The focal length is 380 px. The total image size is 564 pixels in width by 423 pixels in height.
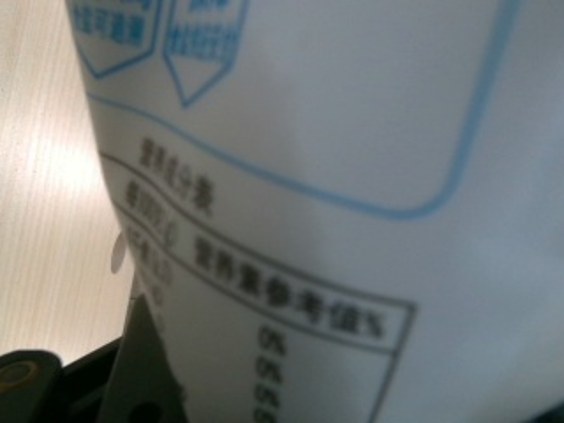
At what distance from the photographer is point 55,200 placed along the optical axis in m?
0.251

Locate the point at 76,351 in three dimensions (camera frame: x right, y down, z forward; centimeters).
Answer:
(-18.5, 12.7, 33.2)

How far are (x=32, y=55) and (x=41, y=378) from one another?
8.06 inches

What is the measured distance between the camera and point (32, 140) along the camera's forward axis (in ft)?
0.700

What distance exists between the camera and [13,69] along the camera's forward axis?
186mm

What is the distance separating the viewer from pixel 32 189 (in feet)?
0.726

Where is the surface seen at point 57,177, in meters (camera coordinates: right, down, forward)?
(-0.153, -0.023, 0.250)

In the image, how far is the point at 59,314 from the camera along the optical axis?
0.285 meters

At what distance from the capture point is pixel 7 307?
21.4cm

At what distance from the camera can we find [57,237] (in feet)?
0.863

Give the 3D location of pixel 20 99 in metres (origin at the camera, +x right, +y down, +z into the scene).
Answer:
(-0.141, -0.060, 0.195)

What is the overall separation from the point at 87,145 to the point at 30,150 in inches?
2.98

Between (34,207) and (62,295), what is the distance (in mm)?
93

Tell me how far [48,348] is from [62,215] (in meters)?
0.102

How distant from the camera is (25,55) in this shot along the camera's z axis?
19.4 cm

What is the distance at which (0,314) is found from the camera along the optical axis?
20.8 centimetres
